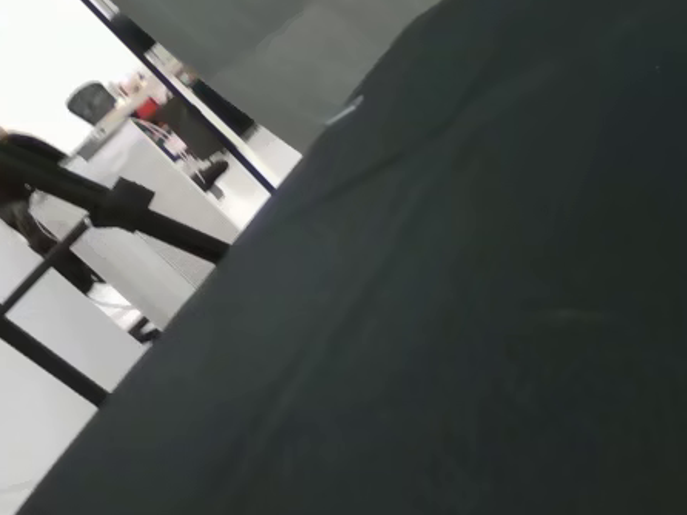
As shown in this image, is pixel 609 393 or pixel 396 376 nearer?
pixel 609 393

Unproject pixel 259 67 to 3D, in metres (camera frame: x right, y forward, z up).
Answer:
(-0.210, 2.369, 0.480)

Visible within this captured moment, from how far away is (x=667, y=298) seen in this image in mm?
255

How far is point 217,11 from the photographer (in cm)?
223.5

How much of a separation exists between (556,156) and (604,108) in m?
0.03

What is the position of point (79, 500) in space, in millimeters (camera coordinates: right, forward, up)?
(-134, 501, -124)

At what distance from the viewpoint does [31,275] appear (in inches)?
29.93

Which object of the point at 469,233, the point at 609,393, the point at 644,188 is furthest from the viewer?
the point at 469,233

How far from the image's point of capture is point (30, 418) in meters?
2.35

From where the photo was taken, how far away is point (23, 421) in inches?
92.14

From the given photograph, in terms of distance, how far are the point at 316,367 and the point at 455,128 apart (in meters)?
0.18

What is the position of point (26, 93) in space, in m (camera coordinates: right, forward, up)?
(-2.436, 7.465, 1.276)

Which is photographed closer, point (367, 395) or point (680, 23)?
point (367, 395)

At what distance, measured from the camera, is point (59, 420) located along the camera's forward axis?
93.90 inches

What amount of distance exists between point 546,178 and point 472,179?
0.215 feet

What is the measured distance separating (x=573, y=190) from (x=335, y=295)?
0.482ft

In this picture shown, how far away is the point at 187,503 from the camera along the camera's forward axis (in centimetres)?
39.6

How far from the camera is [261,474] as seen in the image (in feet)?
1.19

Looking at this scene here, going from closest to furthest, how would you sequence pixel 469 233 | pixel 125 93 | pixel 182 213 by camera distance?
pixel 469 233
pixel 182 213
pixel 125 93

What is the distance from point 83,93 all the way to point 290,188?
689.6cm

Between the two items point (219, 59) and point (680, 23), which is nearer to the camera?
point (680, 23)

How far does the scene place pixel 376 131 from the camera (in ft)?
2.13

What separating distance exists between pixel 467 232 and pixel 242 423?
129mm
